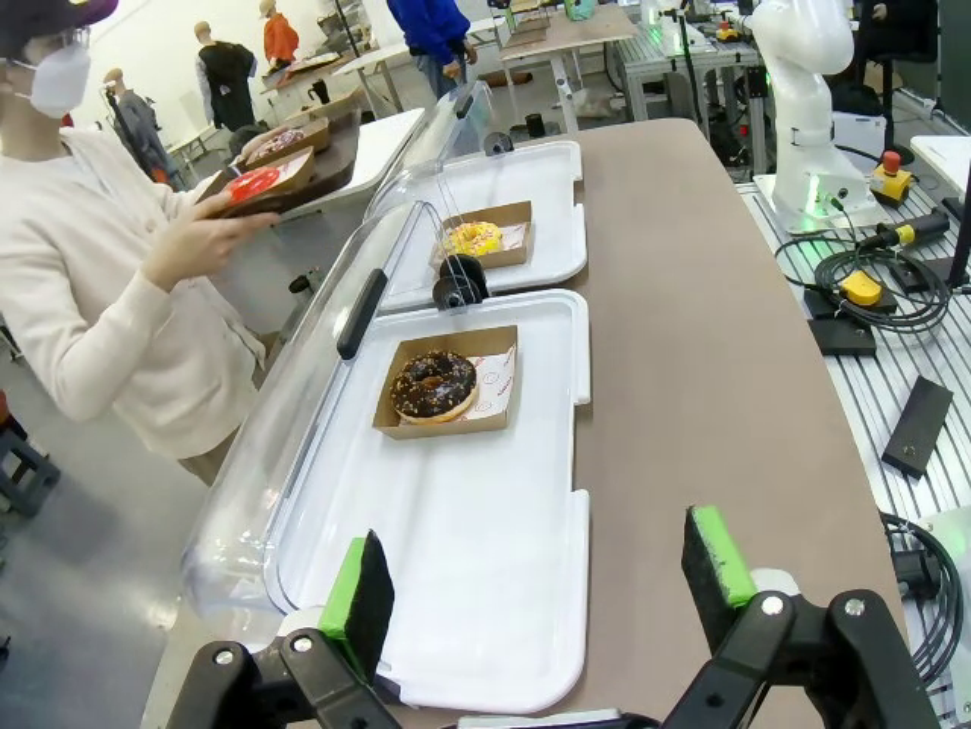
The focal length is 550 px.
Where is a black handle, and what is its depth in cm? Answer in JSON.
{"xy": [366, 304], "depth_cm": 39.3}
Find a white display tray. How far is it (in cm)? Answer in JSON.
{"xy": [540, 173], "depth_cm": 91.3}
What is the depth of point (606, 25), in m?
2.347
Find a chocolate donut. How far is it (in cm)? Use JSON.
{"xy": [436, 386], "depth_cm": 56.1}
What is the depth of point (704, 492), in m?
0.426
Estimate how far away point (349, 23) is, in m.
3.570
